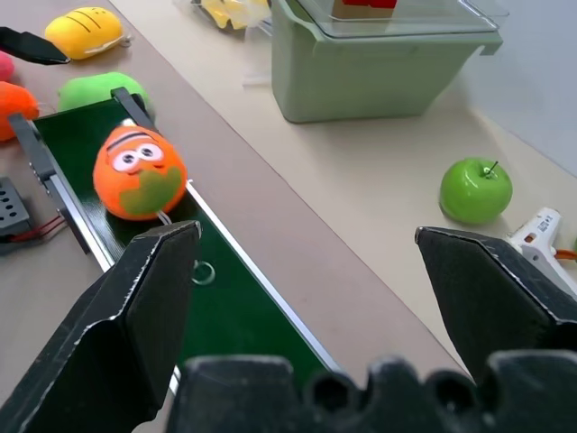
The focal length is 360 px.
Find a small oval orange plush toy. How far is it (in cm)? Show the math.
Location: (139, 175)
Endpoints: (97, 155), (181, 197)
Size in the image = sqrt((181 - 97)^2 + (197 - 155)^2) = 94 px
Actual size: about 7.1 cm
Distance from the camera = focal length * actual size / size in the image = 360 * 7.1 / 94 = 27.2 cm
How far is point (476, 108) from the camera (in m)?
0.587
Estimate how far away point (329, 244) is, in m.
0.381
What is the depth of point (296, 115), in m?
0.474
